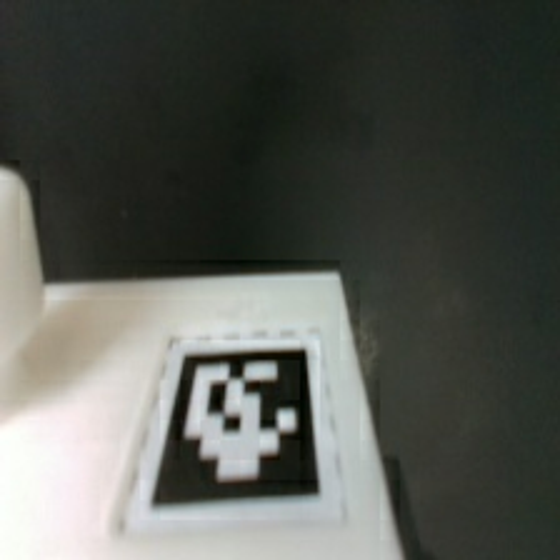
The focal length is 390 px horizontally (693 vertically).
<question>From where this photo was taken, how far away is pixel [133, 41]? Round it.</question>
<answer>Close to 11 cm.</answer>
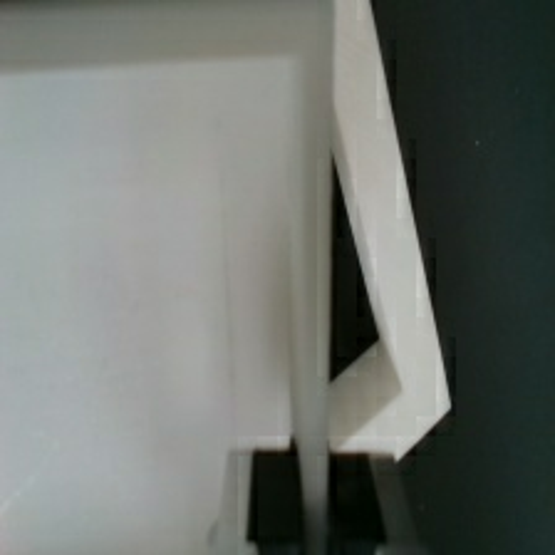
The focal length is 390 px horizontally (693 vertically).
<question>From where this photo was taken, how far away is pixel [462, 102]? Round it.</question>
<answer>Close to 19 cm.</answer>
